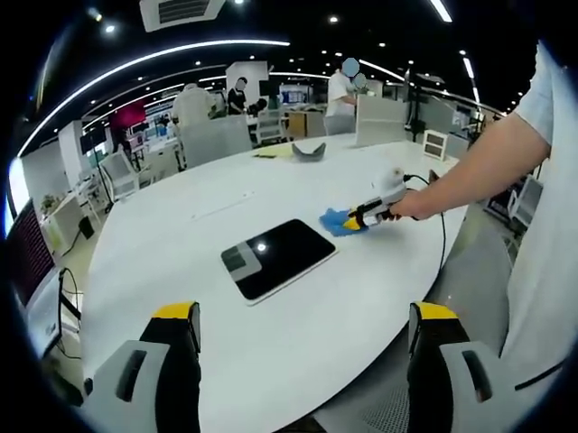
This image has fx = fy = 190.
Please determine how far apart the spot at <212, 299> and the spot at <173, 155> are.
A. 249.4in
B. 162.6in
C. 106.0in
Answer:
C. 106.0in
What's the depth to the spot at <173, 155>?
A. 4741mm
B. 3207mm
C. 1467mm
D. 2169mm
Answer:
D. 2169mm
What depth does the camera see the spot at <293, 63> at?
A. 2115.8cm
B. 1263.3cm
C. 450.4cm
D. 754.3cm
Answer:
C. 450.4cm
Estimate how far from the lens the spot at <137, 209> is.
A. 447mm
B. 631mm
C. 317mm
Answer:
B. 631mm
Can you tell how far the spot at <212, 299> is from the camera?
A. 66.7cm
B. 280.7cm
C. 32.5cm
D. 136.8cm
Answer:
C. 32.5cm
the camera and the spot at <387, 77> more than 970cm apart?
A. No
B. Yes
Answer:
A. No
